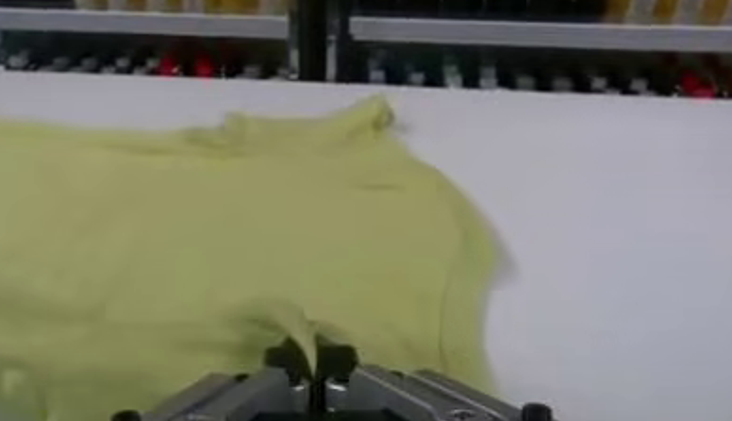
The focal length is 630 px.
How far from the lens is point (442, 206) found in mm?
461

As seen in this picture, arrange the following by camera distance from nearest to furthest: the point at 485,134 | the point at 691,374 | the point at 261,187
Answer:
the point at 691,374
the point at 261,187
the point at 485,134

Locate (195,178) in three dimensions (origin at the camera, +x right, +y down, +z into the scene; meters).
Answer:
(-0.136, -0.025, 0.485)

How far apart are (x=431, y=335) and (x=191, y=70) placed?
105.3cm

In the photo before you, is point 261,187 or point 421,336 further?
point 261,187

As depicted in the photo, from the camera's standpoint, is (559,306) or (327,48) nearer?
(559,306)

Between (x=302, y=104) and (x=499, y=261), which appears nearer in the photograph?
(x=499, y=261)

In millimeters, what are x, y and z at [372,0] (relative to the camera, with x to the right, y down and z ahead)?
(9, -370, 1121)

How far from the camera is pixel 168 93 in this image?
0.629 meters

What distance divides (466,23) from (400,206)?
0.728 meters

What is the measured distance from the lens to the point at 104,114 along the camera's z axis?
0.582 metres

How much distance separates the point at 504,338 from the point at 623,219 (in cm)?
16.4

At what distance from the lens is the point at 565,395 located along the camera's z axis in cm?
32.3

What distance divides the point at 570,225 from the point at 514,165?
90 mm

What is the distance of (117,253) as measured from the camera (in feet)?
1.297

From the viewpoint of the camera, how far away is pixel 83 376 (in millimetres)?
281

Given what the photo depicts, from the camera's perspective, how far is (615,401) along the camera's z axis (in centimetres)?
32.1

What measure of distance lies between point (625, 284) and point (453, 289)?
0.106 m

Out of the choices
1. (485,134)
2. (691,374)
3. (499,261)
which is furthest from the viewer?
(485,134)

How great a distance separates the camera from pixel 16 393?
0.903 feet

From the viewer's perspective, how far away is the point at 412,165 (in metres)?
0.512

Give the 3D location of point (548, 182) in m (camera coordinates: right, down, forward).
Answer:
(0.139, -0.022, 0.504)

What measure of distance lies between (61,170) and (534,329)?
0.375 metres
